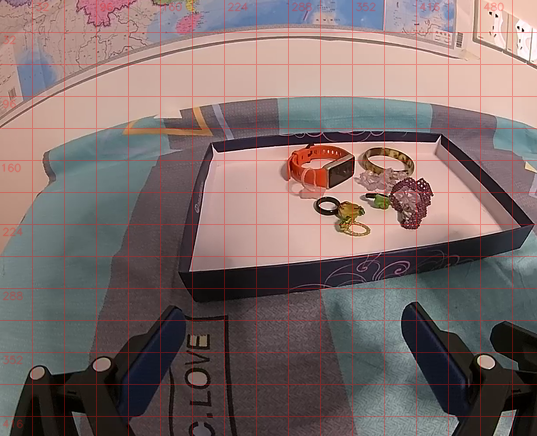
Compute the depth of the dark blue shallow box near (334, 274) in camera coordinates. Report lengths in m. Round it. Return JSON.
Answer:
{"result_m": 0.16}
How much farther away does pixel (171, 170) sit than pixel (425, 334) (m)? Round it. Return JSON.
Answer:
{"result_m": 0.23}
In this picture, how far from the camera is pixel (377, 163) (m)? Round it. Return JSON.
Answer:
{"result_m": 0.29}
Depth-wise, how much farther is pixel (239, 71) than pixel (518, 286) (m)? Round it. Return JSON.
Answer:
{"result_m": 0.20}
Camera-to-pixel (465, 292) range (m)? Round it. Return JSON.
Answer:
{"result_m": 0.15}
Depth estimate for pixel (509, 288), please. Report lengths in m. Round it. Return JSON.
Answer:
{"result_m": 0.15}
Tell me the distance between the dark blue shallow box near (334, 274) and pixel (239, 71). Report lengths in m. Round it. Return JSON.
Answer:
{"result_m": 0.32}
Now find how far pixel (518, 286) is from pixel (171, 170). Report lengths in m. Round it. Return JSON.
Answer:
{"result_m": 0.38}
